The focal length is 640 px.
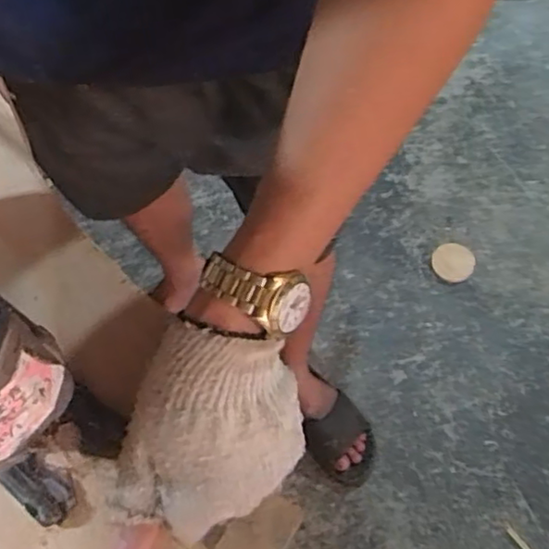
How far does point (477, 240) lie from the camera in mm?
1272

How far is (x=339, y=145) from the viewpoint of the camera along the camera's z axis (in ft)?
1.063

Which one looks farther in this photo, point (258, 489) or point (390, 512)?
point (390, 512)

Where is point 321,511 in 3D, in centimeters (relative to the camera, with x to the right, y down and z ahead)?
(8.1, 40.9, 108.5)

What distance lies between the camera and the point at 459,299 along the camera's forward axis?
4.017 ft

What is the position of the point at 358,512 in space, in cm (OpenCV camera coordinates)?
(14.4, 40.7, 107.6)

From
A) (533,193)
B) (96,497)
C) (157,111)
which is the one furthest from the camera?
(533,193)

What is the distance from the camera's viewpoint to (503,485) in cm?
106.8

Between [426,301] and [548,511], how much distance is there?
41.7cm

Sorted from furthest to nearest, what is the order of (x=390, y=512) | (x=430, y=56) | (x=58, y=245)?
(x=390, y=512) → (x=58, y=245) → (x=430, y=56)

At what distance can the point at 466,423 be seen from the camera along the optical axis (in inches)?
44.16

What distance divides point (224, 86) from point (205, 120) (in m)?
0.043

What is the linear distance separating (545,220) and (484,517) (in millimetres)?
594

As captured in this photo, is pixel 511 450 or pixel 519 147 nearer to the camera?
pixel 511 450

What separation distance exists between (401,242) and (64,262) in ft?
3.156

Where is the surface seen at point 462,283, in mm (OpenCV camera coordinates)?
(364, 18, 1241)

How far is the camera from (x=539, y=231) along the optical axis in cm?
126.8

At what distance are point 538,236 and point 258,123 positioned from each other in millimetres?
884

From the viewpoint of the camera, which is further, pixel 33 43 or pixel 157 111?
pixel 157 111

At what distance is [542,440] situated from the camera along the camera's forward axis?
109.5 centimetres

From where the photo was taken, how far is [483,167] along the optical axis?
1.348 metres

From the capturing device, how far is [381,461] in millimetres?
1108

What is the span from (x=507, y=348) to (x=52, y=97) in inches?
36.49
